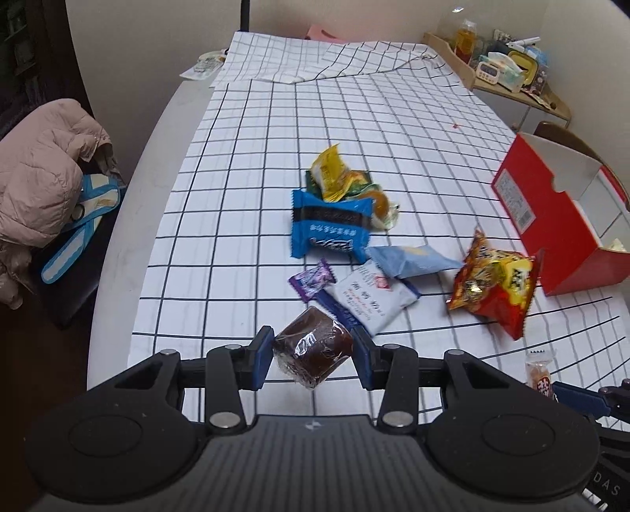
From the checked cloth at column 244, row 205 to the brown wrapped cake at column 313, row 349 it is 24.1 cm.
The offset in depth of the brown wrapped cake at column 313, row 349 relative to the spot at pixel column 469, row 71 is -50.2 cm.
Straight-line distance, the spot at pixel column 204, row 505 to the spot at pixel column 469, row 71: 97.4 cm.
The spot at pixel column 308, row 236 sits 28.0 cm from the camera.
